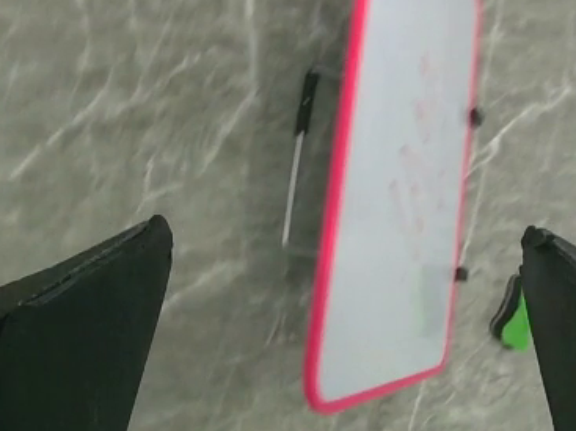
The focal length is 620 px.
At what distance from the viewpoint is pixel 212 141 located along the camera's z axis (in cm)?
46.9

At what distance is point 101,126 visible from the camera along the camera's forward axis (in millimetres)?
434

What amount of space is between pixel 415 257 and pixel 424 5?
0.172 metres

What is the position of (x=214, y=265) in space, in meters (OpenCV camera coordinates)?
(-0.053, 0.036, 0.468)

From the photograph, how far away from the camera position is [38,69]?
0.418m

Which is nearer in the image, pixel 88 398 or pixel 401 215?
pixel 88 398

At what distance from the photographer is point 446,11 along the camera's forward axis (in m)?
0.451

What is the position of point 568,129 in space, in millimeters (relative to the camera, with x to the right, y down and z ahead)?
(316, -96, 653)

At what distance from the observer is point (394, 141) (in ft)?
1.187

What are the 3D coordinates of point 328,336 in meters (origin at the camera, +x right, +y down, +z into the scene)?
(0.020, 0.057, 0.297)

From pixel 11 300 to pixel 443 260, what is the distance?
0.426 metres

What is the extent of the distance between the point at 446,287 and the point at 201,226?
8.16 inches

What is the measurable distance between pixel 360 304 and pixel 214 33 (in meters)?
0.253

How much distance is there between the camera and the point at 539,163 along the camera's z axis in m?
0.628

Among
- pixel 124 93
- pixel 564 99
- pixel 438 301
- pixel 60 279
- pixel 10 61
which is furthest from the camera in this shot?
pixel 564 99

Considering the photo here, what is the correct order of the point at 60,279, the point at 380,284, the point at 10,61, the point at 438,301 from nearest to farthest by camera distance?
the point at 60,279, the point at 380,284, the point at 10,61, the point at 438,301

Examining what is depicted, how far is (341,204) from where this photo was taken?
298 millimetres

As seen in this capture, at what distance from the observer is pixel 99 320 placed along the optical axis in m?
0.120

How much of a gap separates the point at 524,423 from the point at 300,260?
30.4 cm

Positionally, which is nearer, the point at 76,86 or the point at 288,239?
the point at 76,86

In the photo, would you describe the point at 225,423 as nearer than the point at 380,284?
No

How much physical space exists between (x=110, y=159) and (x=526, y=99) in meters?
0.428

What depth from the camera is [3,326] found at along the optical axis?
3.65 inches
